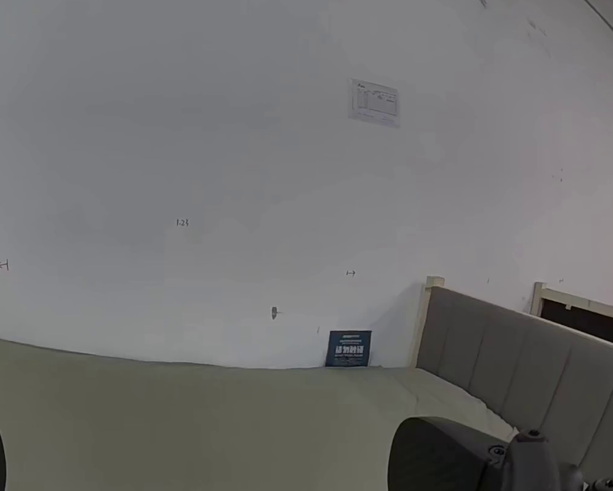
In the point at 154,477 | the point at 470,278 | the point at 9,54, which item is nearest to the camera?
the point at 154,477

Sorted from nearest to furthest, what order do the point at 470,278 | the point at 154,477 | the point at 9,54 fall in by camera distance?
the point at 154,477 < the point at 9,54 < the point at 470,278

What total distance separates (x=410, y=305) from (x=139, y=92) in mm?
1250

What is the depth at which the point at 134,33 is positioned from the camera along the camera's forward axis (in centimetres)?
94.6

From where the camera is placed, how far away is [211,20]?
102.7cm

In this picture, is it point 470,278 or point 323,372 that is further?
point 470,278

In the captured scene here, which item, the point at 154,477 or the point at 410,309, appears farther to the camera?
the point at 410,309

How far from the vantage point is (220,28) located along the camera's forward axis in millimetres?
1039

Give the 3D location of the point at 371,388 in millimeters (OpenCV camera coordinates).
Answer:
(227, 444, 1049)

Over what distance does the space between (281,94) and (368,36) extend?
18.17 inches

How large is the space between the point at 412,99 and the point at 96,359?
1.476 metres

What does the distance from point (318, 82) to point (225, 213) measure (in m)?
0.577

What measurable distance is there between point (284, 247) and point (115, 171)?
0.615 metres

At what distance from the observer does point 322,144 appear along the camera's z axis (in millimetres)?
1179

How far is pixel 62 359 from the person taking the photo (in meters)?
0.836

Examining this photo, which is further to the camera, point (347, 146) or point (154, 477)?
point (347, 146)

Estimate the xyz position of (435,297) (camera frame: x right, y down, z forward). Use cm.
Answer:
(48.6, 18.6, 124.9)

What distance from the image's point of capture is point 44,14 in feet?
2.701

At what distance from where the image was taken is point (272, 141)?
3.686 ft

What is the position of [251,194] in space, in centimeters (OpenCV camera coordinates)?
(-17.6, -16.7, 111.5)

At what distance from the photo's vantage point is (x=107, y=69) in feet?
3.050

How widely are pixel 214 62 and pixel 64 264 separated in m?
0.859

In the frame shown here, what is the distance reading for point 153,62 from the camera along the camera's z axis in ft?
3.209
